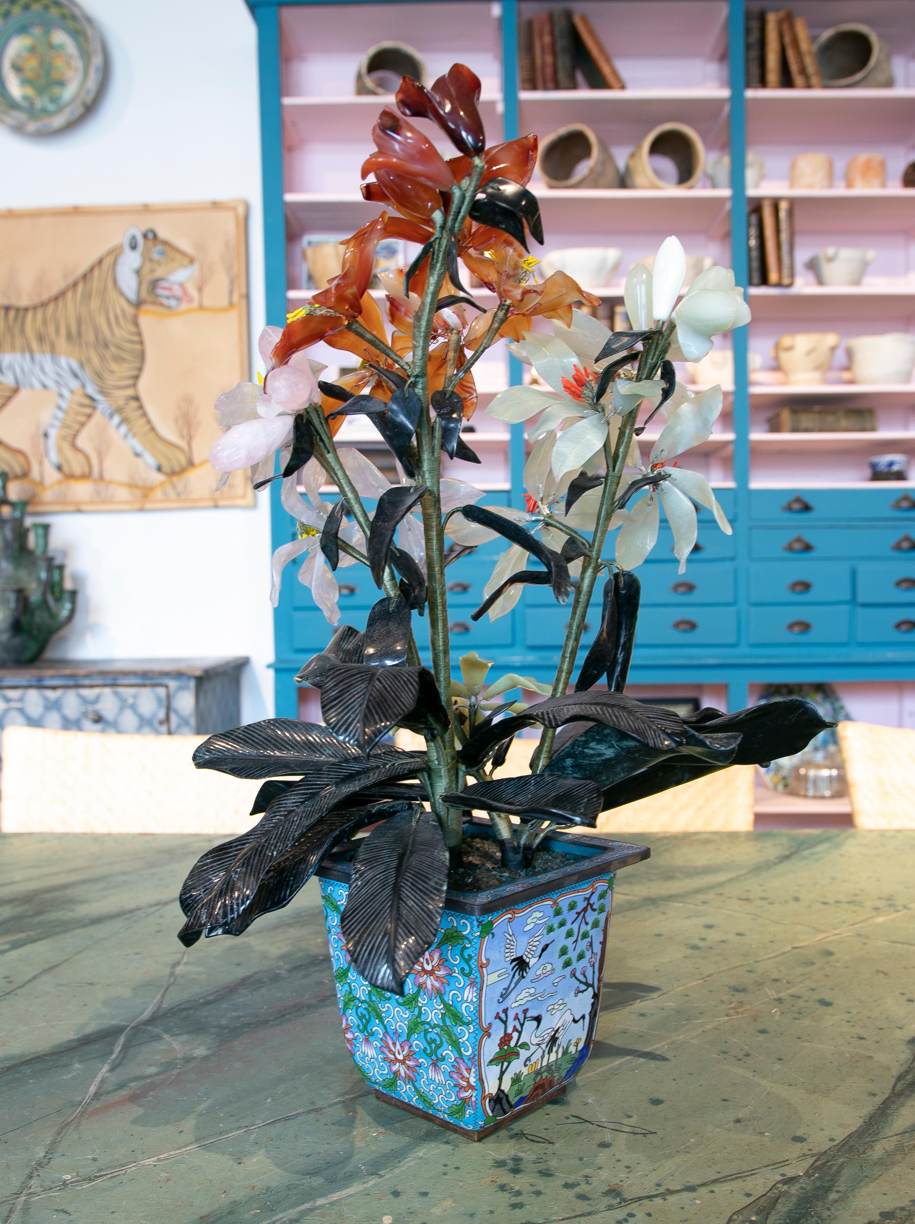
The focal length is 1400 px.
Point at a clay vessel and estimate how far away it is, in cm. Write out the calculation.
Pixel: (669, 148)
Edge pixels: (626, 174), (702, 143)
Size in pixels = sqrt((702 - 626)^2 + (174 - 143)^2) = 82 px
Actual size: about 16.1 cm
Depth = focal length * actual size / size in pixels = 1400 * 16.1 / 82 = 274.9 cm
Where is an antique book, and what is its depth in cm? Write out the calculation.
Pixel: (823, 420)
Edge pixels: (767, 421), (876, 419)
Size in pixels = sqrt((876 - 767)^2 + (421 - 419)^2) = 109 px
Actual size: about 21.3 cm
Depth = focal length * actual size / size in pixels = 1400 * 21.3 / 109 = 273.6 cm
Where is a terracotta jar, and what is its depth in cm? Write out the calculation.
Pixel: (805, 356)
Edge pixels: (779, 367), (841, 338)
Size in pixels = sqrt((841 - 779)^2 + (367 - 338)^2) = 68 px
Actual size: about 13.4 cm
Depth = focal length * actual size / size in pixels = 1400 * 13.4 / 68 = 275.9 cm
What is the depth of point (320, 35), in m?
2.813
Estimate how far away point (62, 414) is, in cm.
295.6
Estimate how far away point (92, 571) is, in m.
2.972
